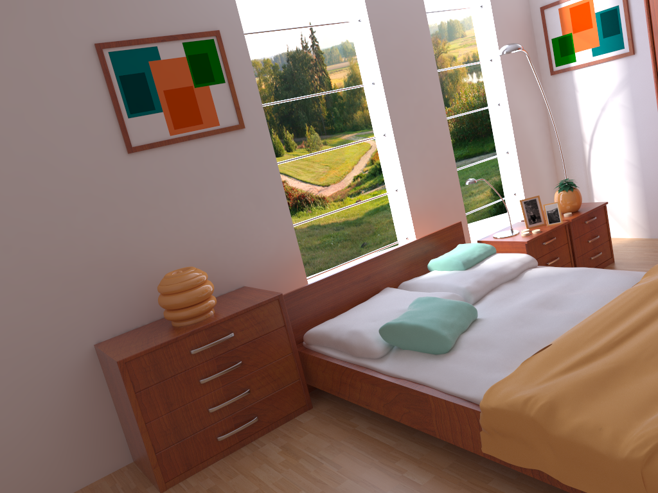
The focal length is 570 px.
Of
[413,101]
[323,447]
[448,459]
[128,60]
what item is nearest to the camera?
[448,459]

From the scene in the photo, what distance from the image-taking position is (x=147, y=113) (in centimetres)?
278

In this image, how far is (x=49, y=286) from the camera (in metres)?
2.55

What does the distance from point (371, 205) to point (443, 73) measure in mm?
1616

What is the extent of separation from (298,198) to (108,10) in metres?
3.16

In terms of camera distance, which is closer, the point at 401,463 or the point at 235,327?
the point at 401,463

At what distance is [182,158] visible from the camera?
2887mm

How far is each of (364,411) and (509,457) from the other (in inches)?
37.2

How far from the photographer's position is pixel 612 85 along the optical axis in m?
4.12

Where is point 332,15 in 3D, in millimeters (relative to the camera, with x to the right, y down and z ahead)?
(35, -2311, 5685)

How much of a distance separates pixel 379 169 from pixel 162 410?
13.4 feet

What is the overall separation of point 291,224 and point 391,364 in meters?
1.15

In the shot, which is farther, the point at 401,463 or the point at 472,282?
the point at 472,282

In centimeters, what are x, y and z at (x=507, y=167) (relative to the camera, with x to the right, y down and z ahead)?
(141, -63, 450)

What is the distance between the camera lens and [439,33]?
604 centimetres

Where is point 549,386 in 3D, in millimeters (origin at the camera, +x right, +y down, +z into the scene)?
(724, 460, 1875)

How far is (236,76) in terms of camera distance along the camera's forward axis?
120 inches

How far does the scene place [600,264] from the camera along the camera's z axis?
382cm

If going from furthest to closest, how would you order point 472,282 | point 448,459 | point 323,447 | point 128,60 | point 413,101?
1. point 413,101
2. point 472,282
3. point 128,60
4. point 323,447
5. point 448,459

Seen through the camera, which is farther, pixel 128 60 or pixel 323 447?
pixel 128 60

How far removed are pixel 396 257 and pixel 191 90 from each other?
1.48 metres

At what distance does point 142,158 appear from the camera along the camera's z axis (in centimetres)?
277

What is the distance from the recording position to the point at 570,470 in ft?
5.53
